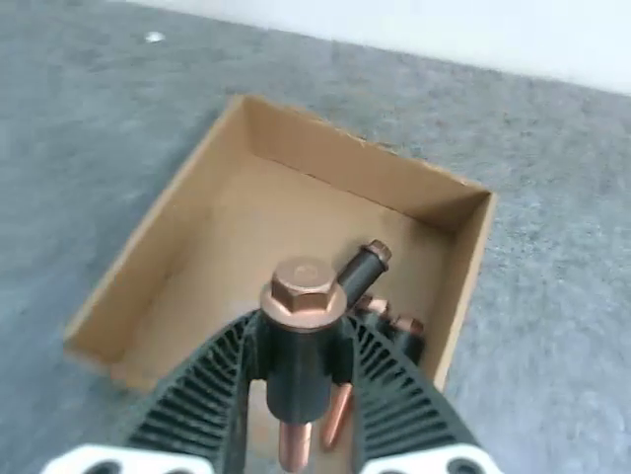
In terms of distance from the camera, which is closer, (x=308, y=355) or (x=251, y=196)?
(x=308, y=355)

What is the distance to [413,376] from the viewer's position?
97mm

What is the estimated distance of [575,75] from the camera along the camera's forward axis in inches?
13.42

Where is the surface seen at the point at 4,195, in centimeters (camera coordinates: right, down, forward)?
(-19.2, -2.5, 26.6)

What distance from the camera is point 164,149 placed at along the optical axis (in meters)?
0.290

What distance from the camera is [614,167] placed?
31.0 cm

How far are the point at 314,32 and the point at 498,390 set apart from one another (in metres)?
0.282

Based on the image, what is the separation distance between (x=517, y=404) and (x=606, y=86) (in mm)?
260

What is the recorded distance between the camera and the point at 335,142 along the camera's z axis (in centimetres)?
24.9

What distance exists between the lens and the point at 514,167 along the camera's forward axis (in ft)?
0.996

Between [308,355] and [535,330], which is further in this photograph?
[535,330]

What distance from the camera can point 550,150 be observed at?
0.313 metres

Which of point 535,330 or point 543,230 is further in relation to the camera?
point 543,230

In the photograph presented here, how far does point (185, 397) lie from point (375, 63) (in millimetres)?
305

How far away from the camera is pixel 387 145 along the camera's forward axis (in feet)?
0.997

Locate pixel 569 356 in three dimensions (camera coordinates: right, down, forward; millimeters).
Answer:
(134, 66, 246)

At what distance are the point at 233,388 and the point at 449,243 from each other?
20.2 centimetres
